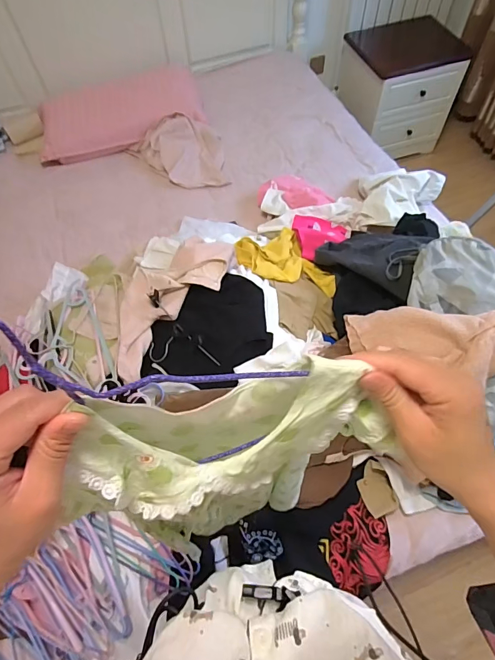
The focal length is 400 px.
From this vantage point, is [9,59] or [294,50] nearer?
[9,59]

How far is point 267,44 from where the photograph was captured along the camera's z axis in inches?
71.56

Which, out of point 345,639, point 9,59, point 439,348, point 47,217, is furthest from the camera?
point 9,59

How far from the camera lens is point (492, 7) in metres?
1.832

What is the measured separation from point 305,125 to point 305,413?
5.190 feet

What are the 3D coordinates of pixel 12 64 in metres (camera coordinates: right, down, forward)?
(-0.914, -1.031, 1.550)

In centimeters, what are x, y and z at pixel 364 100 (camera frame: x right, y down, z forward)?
(60.4, -118.6, 206.5)

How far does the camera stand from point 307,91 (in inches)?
67.72

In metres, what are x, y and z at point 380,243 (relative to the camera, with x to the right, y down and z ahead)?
(0.354, -0.230, 1.058)

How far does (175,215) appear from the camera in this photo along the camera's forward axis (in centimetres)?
139.3

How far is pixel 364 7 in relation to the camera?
1836mm

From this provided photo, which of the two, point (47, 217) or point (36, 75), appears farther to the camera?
point (36, 75)

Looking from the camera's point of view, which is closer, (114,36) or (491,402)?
(491,402)

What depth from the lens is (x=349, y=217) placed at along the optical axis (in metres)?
1.291

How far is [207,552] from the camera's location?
82.2 centimetres

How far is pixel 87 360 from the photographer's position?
35.73 inches

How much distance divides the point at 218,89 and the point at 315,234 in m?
0.888

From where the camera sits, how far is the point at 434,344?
79.4 centimetres

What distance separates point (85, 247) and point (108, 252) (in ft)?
0.275

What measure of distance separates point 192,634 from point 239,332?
588 millimetres

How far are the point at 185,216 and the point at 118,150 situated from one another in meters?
0.441

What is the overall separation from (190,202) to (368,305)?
77.5 centimetres

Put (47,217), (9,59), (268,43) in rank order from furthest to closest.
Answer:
1. (268,43)
2. (9,59)
3. (47,217)
